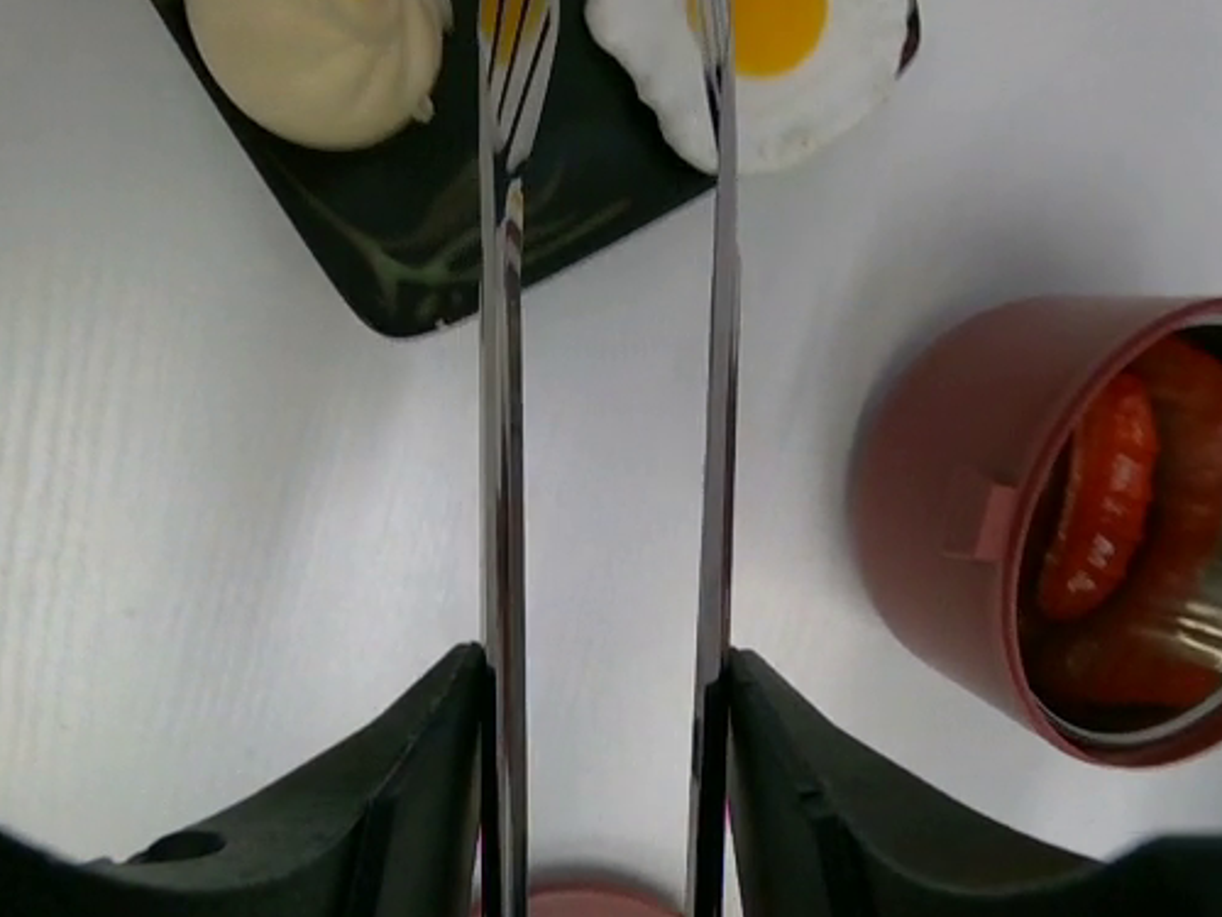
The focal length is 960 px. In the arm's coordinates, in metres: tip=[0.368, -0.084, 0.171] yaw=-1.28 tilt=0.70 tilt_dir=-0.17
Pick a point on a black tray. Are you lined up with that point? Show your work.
Black tray: pixel (387, 211)
Going straight down, the gripper lands at: (434, 487)
Error right in the image ≈ -0.013 m
Error up in the image ≈ 0.080 m
Image right, in the arm's axes = (cos(yaw), sin(yaw)) = (cos(-1.28), sin(-1.28)) = (0.287, -0.958)
Image up, in the arm's axes = (-sin(yaw), cos(yaw)) = (0.958, 0.287)
Move = error right · image right + error up · image up = -0.013 · (0.287, -0.958) + 0.080 · (0.958, 0.287) = (0.073, 0.035) m
Target = tip + move = (0.368, -0.084) + (0.073, 0.035) = (0.441, -0.049) m
Distance to move = √(0.073² + 0.035²) = 0.081 m
Lined up (within 0.02 m)? 0.081 ≥ 0.02, so no
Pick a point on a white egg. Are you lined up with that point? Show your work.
White egg: pixel (795, 111)
Going straight down, the gripper lands at: (434, 487)
Error right in the image ≈ 0.101 m
Error up in the image ≈ 0.111 m
Image right, in the arm's axes = (cos(yaw), sin(yaw)) = (cos(-1.28), sin(-1.28)) = (0.287, -0.958)
Image up, in the arm's axes = (-sin(yaw), cos(yaw)) = (0.958, 0.287)
Move = error right · image right + error up · image up = 0.101 · (0.287, -0.958) + 0.111 · (0.958, 0.287) = (0.135, -0.065) m
Target = tip + move = (0.368, -0.084) + (0.135, -0.065) = (0.503, -0.149) m
Distance to move = √(0.135² + (-0.065)²) = 0.150 m
Lined up (within 0.02 m)? 0.150 ≥ 0.02, so no
